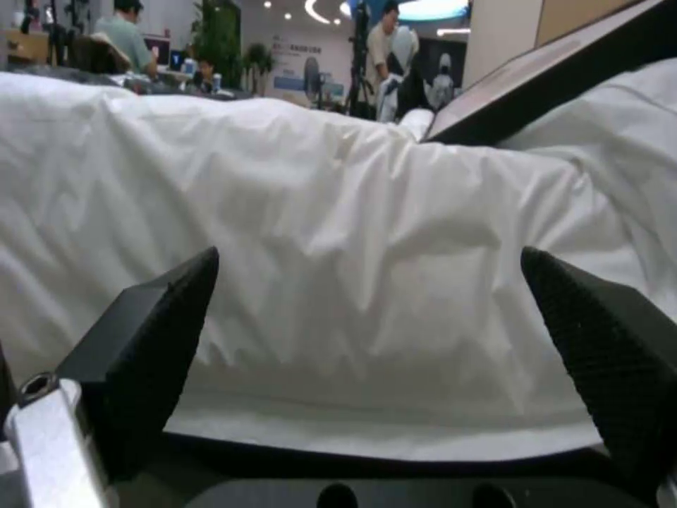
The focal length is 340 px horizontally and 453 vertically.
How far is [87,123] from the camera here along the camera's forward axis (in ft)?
1.274

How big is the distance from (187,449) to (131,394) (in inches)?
14.55

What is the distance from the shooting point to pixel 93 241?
0.379 m

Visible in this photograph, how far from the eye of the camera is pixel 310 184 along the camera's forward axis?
34.9 cm

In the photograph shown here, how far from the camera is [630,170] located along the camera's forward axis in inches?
12.18

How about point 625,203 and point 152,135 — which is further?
point 152,135

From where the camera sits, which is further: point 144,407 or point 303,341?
point 303,341

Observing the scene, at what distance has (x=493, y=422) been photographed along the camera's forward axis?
324 millimetres

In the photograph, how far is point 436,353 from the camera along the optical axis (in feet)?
1.065

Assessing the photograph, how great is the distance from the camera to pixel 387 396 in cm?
34.1

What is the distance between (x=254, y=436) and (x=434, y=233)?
0.812ft

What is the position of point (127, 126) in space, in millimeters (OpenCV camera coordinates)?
(-237, -106, 379)

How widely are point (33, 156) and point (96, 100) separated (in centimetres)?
8.4

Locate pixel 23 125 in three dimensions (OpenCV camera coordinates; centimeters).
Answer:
(-36.3, -11.0, 39.1)

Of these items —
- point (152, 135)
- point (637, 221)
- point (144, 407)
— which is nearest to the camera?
point (144, 407)

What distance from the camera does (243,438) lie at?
1.210ft

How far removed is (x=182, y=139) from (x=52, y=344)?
23.6 centimetres

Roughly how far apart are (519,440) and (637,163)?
216 millimetres

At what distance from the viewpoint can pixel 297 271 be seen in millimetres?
341

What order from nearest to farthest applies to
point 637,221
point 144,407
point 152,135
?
point 144,407, point 637,221, point 152,135

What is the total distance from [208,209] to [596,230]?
380mm

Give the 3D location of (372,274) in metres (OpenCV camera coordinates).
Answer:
(0.032, 0.016, 0.330)
